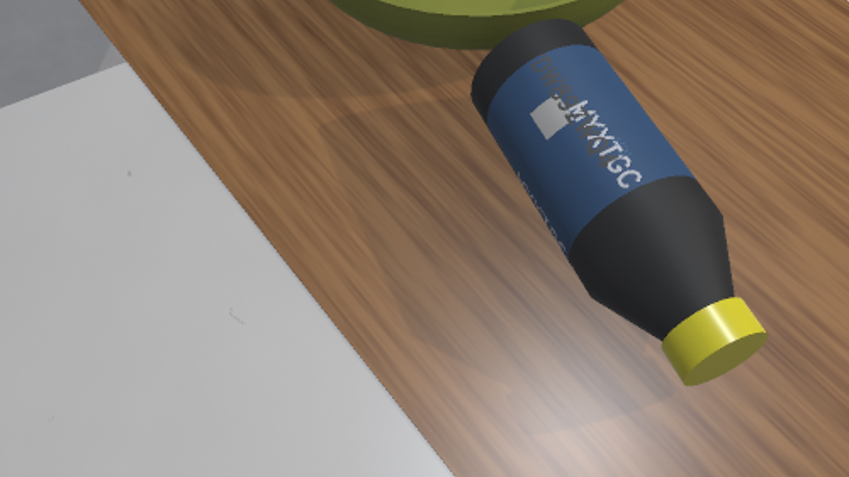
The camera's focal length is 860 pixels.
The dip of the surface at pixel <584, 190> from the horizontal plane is 42°.
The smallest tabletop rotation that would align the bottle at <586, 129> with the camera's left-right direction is 67°.
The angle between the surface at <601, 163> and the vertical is 69°.
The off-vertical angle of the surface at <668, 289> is 48°.
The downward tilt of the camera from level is 58°.
